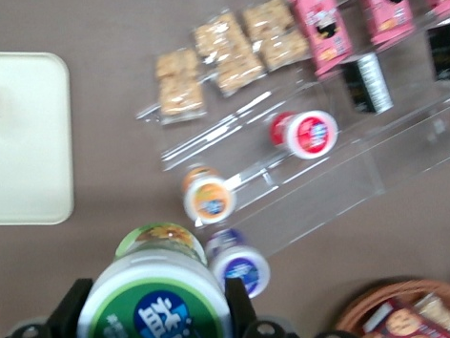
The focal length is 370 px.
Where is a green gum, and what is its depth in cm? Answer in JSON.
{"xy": [154, 321], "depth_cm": 12.3}
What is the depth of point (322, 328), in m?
0.657
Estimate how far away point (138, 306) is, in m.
0.123
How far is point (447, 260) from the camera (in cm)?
65.3
